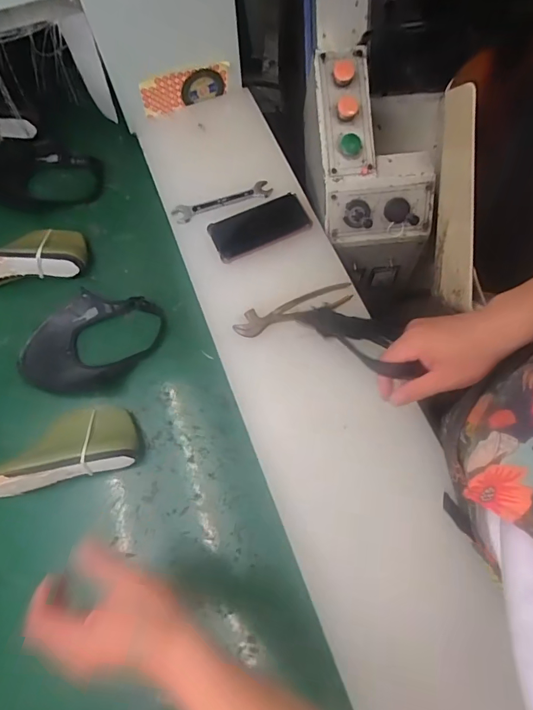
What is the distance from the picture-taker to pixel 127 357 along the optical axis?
27.49 inches

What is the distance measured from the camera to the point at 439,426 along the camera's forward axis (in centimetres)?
59.6

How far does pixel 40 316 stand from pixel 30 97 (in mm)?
385

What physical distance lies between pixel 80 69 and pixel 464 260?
698mm

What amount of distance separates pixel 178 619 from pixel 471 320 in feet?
1.306

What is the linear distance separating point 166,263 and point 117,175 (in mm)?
220

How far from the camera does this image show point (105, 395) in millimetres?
683

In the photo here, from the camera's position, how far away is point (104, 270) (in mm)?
774

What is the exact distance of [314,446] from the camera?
23.80 inches

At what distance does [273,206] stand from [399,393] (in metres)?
0.421

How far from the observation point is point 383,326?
2.074ft

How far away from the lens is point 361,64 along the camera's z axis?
718mm

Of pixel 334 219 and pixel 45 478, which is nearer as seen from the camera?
pixel 45 478

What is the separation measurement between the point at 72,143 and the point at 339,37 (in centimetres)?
57.1

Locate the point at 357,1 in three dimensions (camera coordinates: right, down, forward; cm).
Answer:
(17.7, -68.4, 83.0)

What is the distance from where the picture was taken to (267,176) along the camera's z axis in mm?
761

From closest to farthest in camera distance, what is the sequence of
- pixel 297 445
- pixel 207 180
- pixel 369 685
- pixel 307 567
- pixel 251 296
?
pixel 369 685 → pixel 307 567 → pixel 297 445 → pixel 251 296 → pixel 207 180

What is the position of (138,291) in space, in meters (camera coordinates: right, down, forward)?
(-0.224, -0.111, 0.752)

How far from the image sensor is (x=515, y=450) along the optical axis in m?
0.327

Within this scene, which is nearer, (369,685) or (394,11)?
(369,685)

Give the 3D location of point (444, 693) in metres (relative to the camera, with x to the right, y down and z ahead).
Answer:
(0.191, 0.364, 0.461)

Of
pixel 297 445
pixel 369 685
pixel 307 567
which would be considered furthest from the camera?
pixel 297 445

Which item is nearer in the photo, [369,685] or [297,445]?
[369,685]
